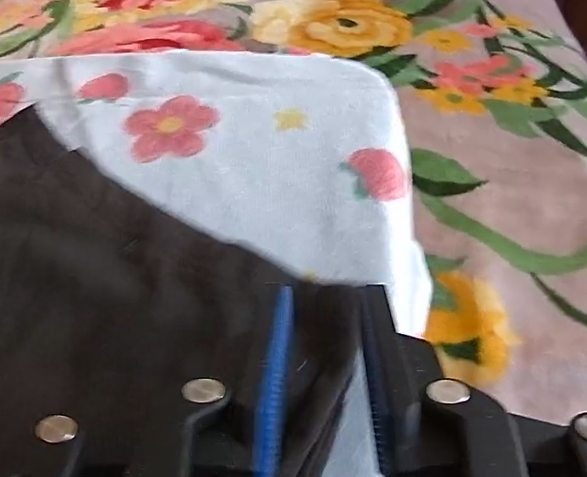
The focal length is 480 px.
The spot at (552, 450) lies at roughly 6.7 cm from the camera.
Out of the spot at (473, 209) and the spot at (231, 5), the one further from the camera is the spot at (231, 5).
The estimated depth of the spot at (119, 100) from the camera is 25.9 cm.
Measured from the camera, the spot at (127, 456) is 7.0 cm away.
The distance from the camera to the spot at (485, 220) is 53.4 cm.
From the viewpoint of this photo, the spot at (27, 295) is 17.9 cm away.
